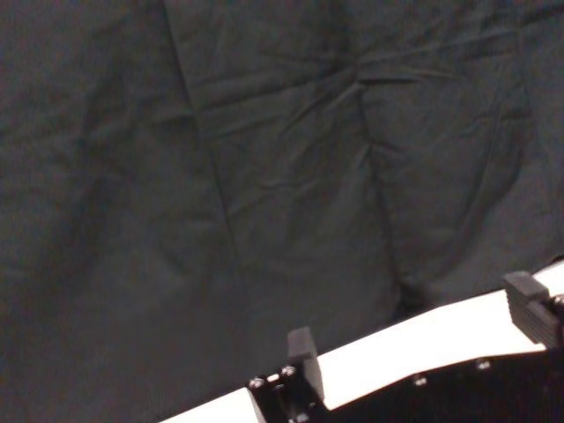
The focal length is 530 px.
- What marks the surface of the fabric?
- The fabric has creases and wrinkles running across it.
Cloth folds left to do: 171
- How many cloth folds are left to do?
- There are 171 cloth folds left to do.
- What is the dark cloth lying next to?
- A bright white surface
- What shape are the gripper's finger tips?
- Blocky and roughly rectangular
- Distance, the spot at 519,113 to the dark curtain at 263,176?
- around 28.4 cm
